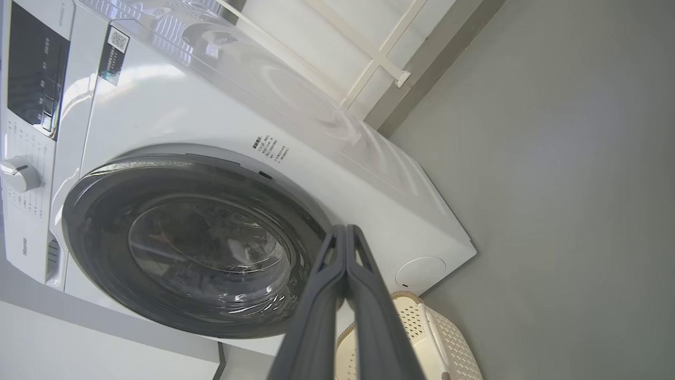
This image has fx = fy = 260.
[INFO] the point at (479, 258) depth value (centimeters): 50.8
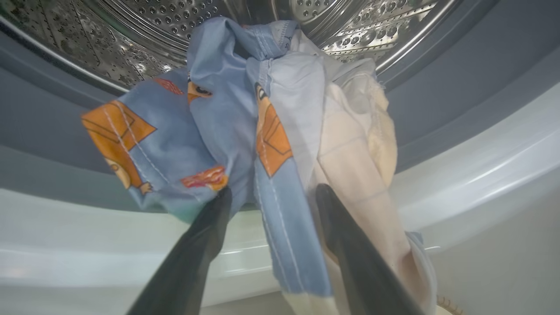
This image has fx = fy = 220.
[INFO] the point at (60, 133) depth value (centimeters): 10.9
